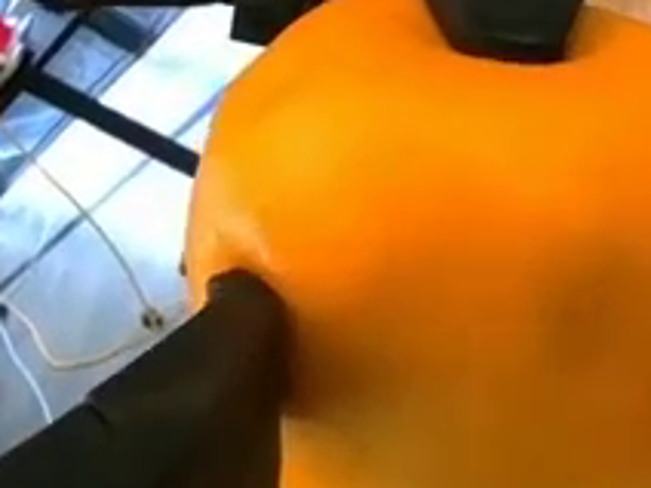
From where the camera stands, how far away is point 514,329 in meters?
0.098

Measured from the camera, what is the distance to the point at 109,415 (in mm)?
75

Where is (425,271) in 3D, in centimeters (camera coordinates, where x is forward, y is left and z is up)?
(9.7, -1.0, -0.3)

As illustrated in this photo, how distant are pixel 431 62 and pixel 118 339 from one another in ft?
10.787

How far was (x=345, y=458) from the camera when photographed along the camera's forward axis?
0.110 meters

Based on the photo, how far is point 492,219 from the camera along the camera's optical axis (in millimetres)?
96

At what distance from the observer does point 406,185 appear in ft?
0.318

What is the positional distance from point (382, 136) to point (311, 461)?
3.7cm

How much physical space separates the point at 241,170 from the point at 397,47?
0.022 m

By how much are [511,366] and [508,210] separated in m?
0.016

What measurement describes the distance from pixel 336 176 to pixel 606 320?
3.0 centimetres

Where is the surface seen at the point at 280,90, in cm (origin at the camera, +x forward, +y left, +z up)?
(10.7, 0.5, 1.7)

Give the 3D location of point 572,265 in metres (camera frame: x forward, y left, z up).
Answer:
(0.096, -0.024, -0.002)

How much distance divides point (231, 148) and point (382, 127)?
18 mm

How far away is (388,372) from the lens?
0.336ft

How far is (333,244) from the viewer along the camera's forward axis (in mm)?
99

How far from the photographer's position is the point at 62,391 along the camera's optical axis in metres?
3.463

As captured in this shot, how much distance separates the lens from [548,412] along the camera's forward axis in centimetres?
10.2
